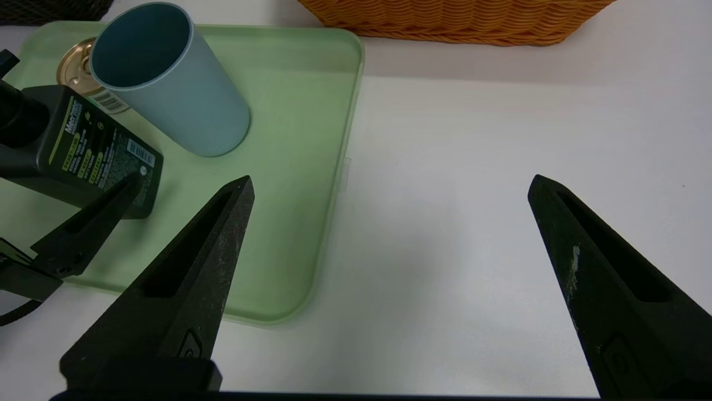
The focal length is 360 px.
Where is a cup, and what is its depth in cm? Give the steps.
Pixel: (154, 64)
Edges: (146, 119), (205, 42)
Size in pixels = √((205 - 146)² + (119 - 42)²) = 97 px
Actual size ≈ 6.7 cm
Distance = focal length × actual size / size in pixels = 360 × 6.7 / 97 = 24.9 cm
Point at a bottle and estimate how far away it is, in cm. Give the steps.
Pixel: (70, 152)
Edges: (56, 198), (91, 102)
Size in pixels = √((91 - 56)² + (198 - 102)²) = 102 px
Actual size ≈ 7.1 cm
Distance = focal length × actual size / size in pixels = 360 × 7.1 / 102 = 25.1 cm
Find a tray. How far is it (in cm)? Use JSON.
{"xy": [292, 65], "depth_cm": 34.3}
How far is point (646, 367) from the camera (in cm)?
6.3
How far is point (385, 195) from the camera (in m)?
0.287
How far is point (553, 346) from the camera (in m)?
0.235
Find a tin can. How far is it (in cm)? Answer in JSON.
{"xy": [75, 77], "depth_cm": 33.1}
